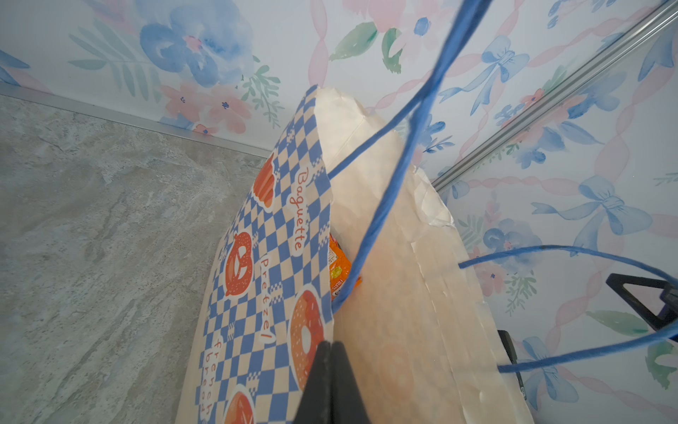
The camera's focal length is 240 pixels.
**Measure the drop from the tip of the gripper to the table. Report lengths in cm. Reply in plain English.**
The fingertips are 27.5 cm off the table.

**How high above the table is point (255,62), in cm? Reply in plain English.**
Point (255,62) is 14.7 cm above the table.

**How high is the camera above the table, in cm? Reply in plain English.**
The lens's height over the table is 36.4 cm.

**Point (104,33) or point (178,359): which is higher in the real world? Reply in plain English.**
The one that's higher is point (104,33).

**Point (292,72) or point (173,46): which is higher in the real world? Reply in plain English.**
The one that's higher is point (292,72).

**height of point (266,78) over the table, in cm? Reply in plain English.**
Relative to the table, the height of point (266,78) is 12.9 cm.

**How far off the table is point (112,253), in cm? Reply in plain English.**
Measured up from the table, point (112,253) is at 0.0 cm.

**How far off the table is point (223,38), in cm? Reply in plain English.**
Measured up from the table, point (223,38) is at 16.0 cm.

